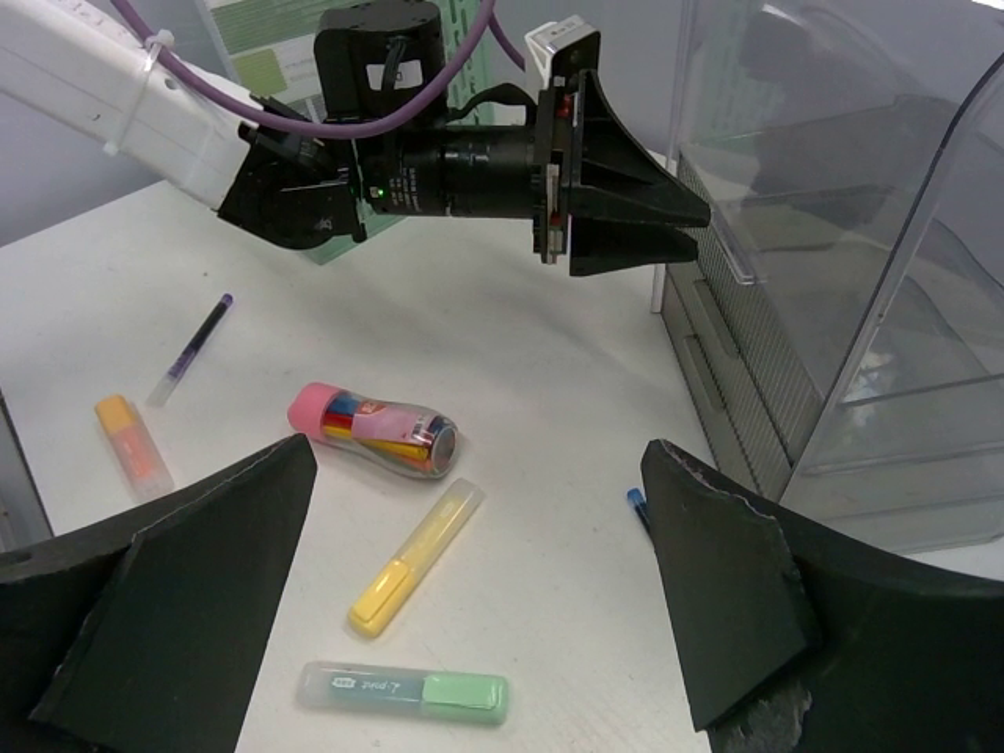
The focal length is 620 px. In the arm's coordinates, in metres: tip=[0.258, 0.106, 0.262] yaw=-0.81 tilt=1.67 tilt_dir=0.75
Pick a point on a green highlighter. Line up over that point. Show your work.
Green highlighter: at (455, 697)
Going straight down, the gripper lands at: (523, 743)
Error right in the picture ≈ -0.035 m
Error up in the picture ≈ 0.020 m
Picture right, in the arm's axes = (cos(yaw), sin(yaw)) = (cos(-0.81), sin(-0.81)) = (0.689, -0.724)
Picture up, in the arm's axes = (-sin(yaw), cos(yaw)) = (0.724, 0.689)
Move = error right × picture right + error up × picture up = -0.035 × (0.689, -0.724) + 0.020 × (0.724, 0.689) = (-0.010, 0.039) m
Target = tip + move = (0.258, 0.106) + (-0.010, 0.039) = (0.248, 0.145) m
Distance to move = √((-0.010)² + 0.039²) = 0.040 m
Lined up already (within 0.02 m)? 0.040 ≥ 0.02, so no
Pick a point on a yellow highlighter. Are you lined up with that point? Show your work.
Yellow highlighter: at (388, 592)
Going straight down, the gripper lands at: (523, 743)
Error right in the picture ≈ -0.079 m
Error up in the picture ≈ 0.079 m
Picture right, in the arm's axes = (cos(yaw), sin(yaw)) = (cos(-0.81), sin(-0.81)) = (0.689, -0.724)
Picture up, in the arm's axes = (-sin(yaw), cos(yaw)) = (0.724, 0.689)
Move = error right × picture right + error up × picture up = -0.079 × (0.689, -0.724) + 0.079 × (0.724, 0.689) = (0.003, 0.112) m
Target = tip + move = (0.258, 0.106) + (0.003, 0.112) = (0.261, 0.218) m
Distance to move = √(0.003² + 0.112²) = 0.112 m
Lined up (within 0.02 m)? 0.112 ≥ 0.02, so no
